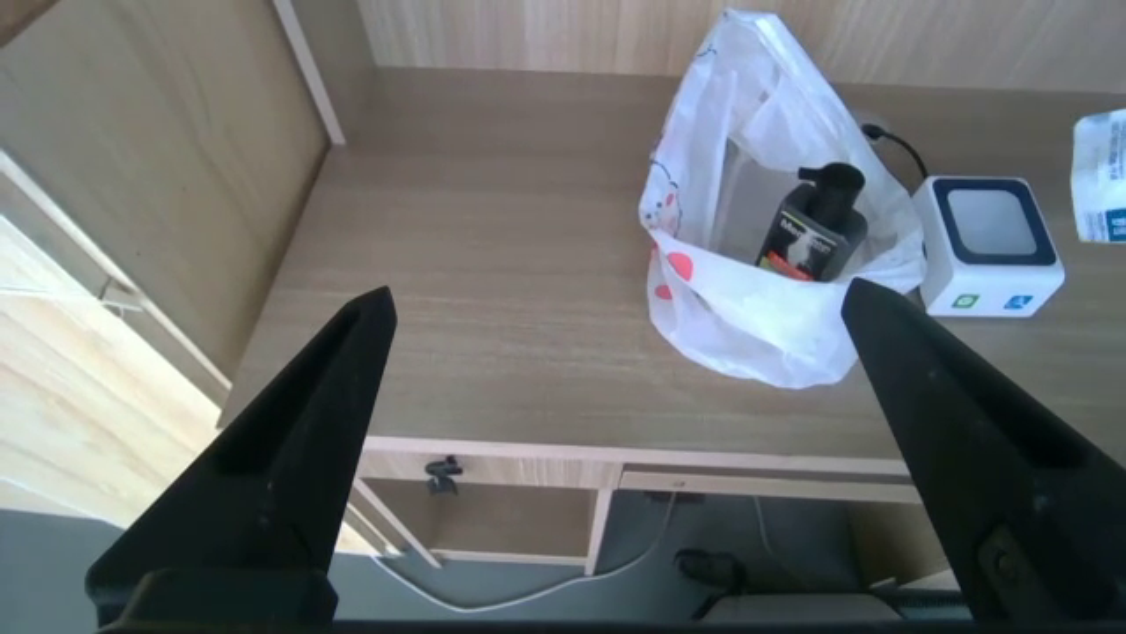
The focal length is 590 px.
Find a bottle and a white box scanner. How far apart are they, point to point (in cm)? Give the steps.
Bottle: at (818, 229), depth: about 42.9 cm
White box scanner: at (994, 266), depth: about 46.3 cm
Gap across the image: about 15.8 cm
Depth gap = 46.3 - 42.9 = 3.4 cm
Total distance = sqrt(gap across the image^2 + depth gap^2) = sqrt(15.8^2 + 3.4^2) = 16.2 cm
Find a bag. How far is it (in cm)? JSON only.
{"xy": [760, 122], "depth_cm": 57.7}
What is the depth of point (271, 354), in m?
0.474
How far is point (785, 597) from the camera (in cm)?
103.2
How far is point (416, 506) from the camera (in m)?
0.862
